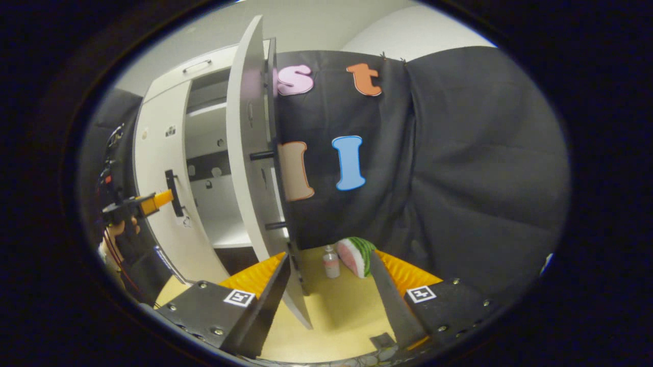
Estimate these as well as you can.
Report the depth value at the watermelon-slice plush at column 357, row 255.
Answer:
Approximately 26.2 in.
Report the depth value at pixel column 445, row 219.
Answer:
Approximately 25.7 in.
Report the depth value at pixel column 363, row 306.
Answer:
Approximately 19.0 in.
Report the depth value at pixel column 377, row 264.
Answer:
Approximately 4.8 in.
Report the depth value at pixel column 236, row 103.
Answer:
Approximately 5.0 in.
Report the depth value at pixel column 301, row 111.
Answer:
Approximately 28.9 in.
